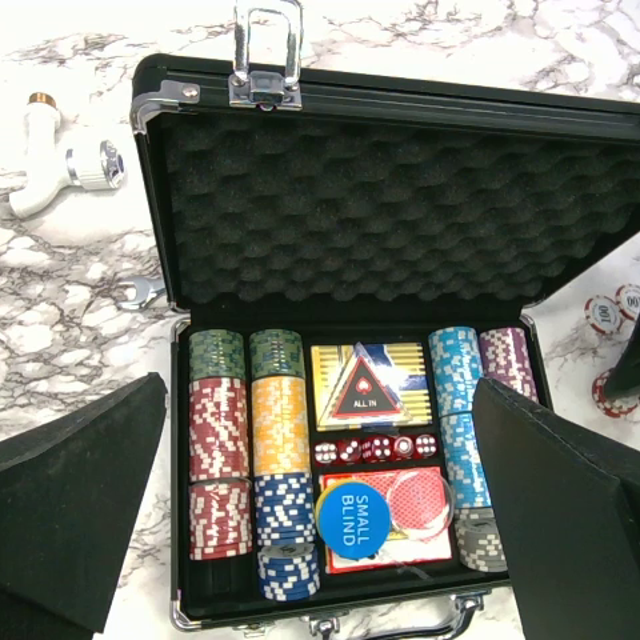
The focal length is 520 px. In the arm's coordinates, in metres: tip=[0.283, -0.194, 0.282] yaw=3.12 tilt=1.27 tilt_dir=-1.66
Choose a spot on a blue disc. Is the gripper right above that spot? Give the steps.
Blue disc: at (355, 523)
Going straight down, the gripper lands at: (255, 476)
Offset right in the image ≈ 0.069 m
Offset up in the image ≈ -0.029 m
Image right, in the arm's axes = (cos(yaw), sin(yaw)) = (cos(3.12), sin(3.12)) = (-1.000, 0.022)
Image up, in the arm's axes = (-sin(yaw), cos(yaw)) = (-0.022, -1.000)
Move = offset right × image right + offset up × image up = 0.069 × (-1.000, 0.022) + (-0.029) × (-0.022, -1.000) = (-0.068, 0.031) m
Goal = tip + move = (0.283, -0.194) + (-0.068, 0.031) = (0.215, -0.163) m
Distance to move = √((-0.068)² + 0.031²) = 0.075 m
Lined up (within 0.02 m)? 0.075 ≥ 0.02, so no
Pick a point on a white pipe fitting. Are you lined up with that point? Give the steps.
White pipe fitting: at (56, 170)
Going straight down, the gripper lands at: (255, 476)
Offset right in the image ≈ -0.172 m
Offset up in the image ≈ 0.233 m
Image right, in the arm's axes = (cos(yaw), sin(yaw)) = (cos(3.12), sin(3.12)) = (-1.000, 0.022)
Image up, in the arm's axes = (-sin(yaw), cos(yaw)) = (-0.022, -1.000)
Move = offset right × image right + offset up × image up = -0.172 × (-1.000, 0.022) + 0.233 × (-0.022, -1.000) = (0.167, -0.237) m
Goal = tip + move = (0.283, -0.194) + (0.167, -0.237) = (0.450, -0.431) m
Distance to move = √(0.167² + (-0.237)²) = 0.290 m
Lined up (within 0.02 m)? 0.290 ≥ 0.02, so no
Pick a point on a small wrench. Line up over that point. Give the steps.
Small wrench: at (147, 287)
Going straight down, the gripper lands at: (255, 476)
Offset right in the image ≈ -0.093 m
Offset up in the image ≈ 0.148 m
Image right, in the arm's axes = (cos(yaw), sin(yaw)) = (cos(3.12), sin(3.12)) = (-1.000, 0.022)
Image up, in the arm's axes = (-sin(yaw), cos(yaw)) = (-0.022, -1.000)
Move = offset right × image right + offset up × image up = -0.093 × (-1.000, 0.022) + 0.148 × (-0.022, -1.000) = (0.090, -0.150) m
Goal = tip + move = (0.283, -0.194) + (0.090, -0.150) = (0.373, -0.344) m
Distance to move = √(0.090² + (-0.150)²) = 0.175 m
Lined up before the move (within 0.02 m)? 0.175 ≥ 0.02, so no
